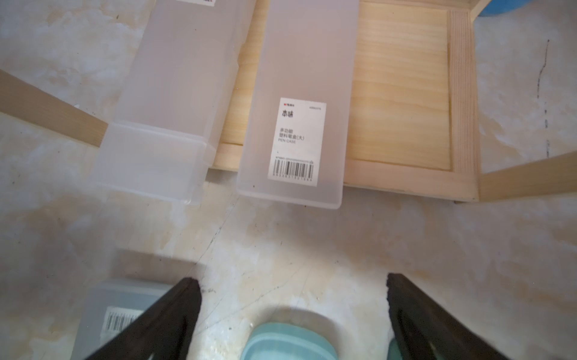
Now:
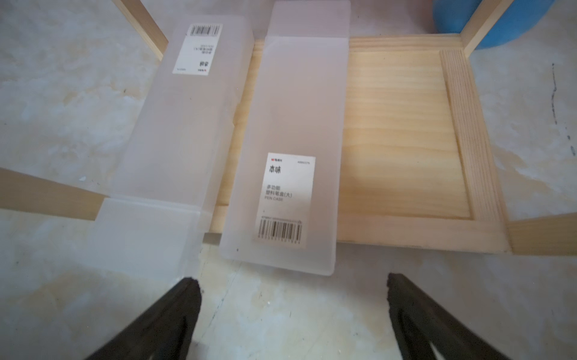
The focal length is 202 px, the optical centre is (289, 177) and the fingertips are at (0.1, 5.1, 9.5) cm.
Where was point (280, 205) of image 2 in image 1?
[293, 147]
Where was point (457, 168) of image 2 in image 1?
[445, 126]
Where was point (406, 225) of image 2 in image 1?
[395, 172]
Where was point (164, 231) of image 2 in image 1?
[171, 158]
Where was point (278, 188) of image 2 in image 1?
[291, 131]
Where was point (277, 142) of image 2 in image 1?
[289, 88]
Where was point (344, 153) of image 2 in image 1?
[352, 103]
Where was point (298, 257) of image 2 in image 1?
[309, 193]
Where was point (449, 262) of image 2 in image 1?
[424, 208]
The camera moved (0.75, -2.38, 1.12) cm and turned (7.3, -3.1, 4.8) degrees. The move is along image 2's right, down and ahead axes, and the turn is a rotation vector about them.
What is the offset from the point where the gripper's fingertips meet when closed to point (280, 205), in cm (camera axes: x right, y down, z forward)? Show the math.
Same point in image 1: (293, 147)
Lens distortion: small, but non-square pixels can throw off triangulation
Depth by eye ≈ 13.4 cm
Right of the camera ≈ -0.6 cm
Down from the camera ≈ 1.7 cm
Offset = (right, down, depth) − fingertips = (-0.6, 1.7, 13.4) − (0.1, 5.1, 9.5) = (-0.7, -3.4, 3.9) cm
Between the fingers? no
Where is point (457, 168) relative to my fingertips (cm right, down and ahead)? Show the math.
Same point in image 1: (445, 126)
Lens distortion: small, but non-square pixels can throw off triangulation
Depth by eye ≈ 16.0 cm
Right of the camera = (x − centre x) × depth / focal length = (457 − 289) × 16.0 / 202 = 13.3 cm
Down from the camera = (y − centre y) × depth / focal length = (168 − 177) × 16.0 / 202 = -0.7 cm
Offset = (right, down, depth) − fingertips = (13.3, -0.7, 16.0) − (0.1, 5.1, 9.5) = (13.2, -5.8, 6.5) cm
Between the fingers? no
